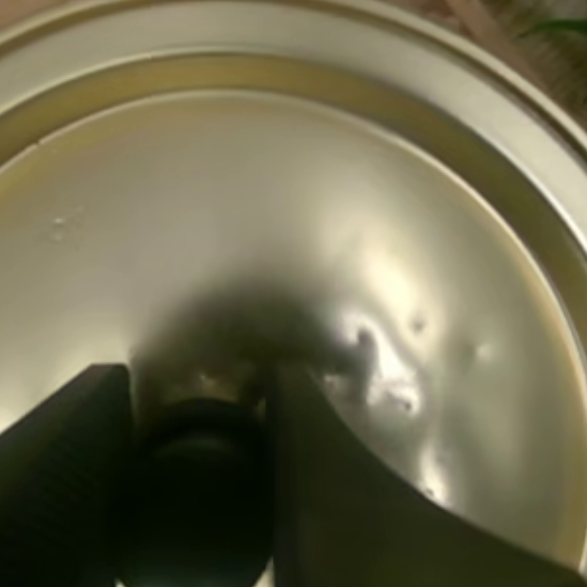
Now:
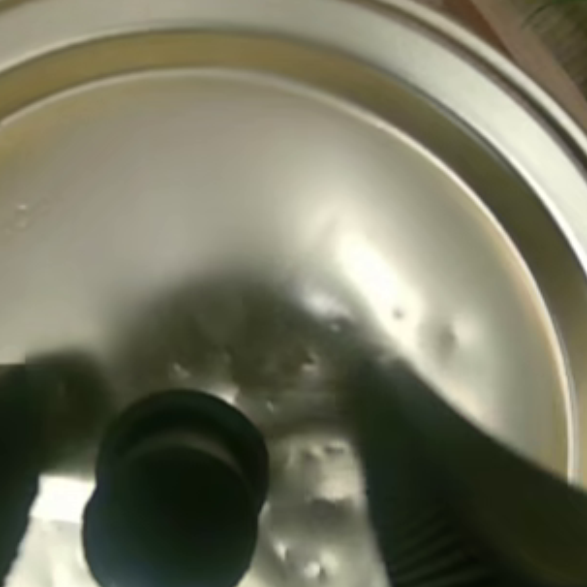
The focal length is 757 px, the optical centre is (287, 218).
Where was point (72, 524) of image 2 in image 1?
hidden
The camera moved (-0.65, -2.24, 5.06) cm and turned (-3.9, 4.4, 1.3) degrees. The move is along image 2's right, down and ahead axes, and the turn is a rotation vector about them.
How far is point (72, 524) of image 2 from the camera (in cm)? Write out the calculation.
Same point in image 1: hidden, so can't triangulate
Depth ~ 12.6 cm
